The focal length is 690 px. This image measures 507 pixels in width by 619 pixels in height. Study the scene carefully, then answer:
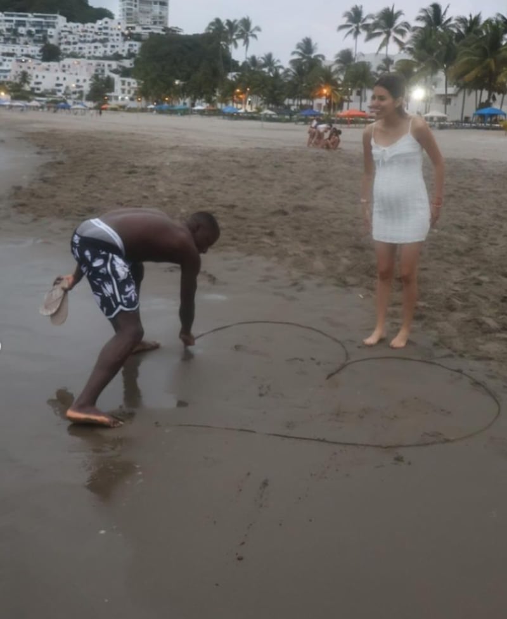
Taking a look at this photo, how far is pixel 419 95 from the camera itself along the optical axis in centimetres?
6216

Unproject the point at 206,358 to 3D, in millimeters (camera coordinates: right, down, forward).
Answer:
(-278, 287, 4059)

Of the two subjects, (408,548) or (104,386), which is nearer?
(408,548)

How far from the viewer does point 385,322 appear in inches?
174

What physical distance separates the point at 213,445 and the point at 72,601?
108cm

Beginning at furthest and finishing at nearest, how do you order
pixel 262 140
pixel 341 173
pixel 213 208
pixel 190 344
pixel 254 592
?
pixel 262 140 → pixel 341 173 → pixel 213 208 → pixel 190 344 → pixel 254 592

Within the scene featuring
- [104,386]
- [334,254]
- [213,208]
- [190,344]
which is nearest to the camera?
[104,386]

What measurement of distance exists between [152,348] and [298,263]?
2402 mm

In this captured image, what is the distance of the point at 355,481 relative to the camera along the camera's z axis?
2723 millimetres

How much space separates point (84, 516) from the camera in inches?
96.3

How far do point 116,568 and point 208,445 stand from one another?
899mm

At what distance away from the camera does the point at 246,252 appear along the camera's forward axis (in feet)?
21.7

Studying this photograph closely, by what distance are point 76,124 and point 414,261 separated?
34293 mm

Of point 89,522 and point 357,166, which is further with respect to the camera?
point 357,166

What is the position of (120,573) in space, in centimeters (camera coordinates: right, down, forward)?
(-41, 82, 215)

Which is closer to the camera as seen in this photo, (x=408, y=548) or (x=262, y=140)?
(x=408, y=548)

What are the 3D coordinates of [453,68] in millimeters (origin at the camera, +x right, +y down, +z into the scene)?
(16189, -19498, 55906)

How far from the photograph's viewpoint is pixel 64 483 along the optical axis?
8.71 feet

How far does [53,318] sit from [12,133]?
21763mm

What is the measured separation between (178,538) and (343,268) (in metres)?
4.09

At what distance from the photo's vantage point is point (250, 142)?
2219cm

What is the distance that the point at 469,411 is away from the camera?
133 inches

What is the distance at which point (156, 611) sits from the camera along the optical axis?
1998 millimetres
